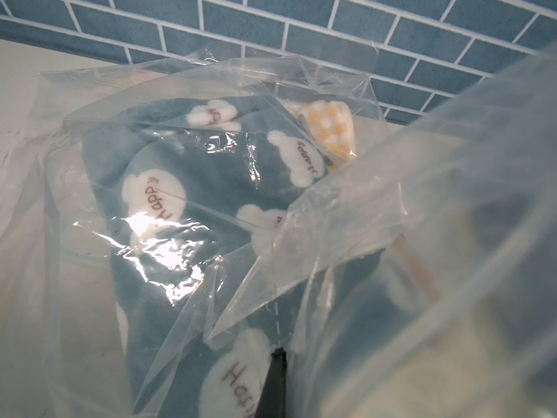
Query: does the camera sit more than 50 cm from the point at x=288, y=59
True or false?
Result: false
Query: does the camera sit more than 90 cm from the point at x=108, y=57
True or false?
Result: false
Query: does the camera sit more than 70 cm from the point at x=535, y=15
True or false?
Result: false
Query: does the camera sit more than 30 cm from the point at x=416, y=110
True or false?
Result: true
Query: does the camera sit more than 30 cm from the point at x=322, y=68
True or false?
Result: true
Query: does the camera sit more than 62 cm from the point at x=24, y=83
True or false?
Result: false
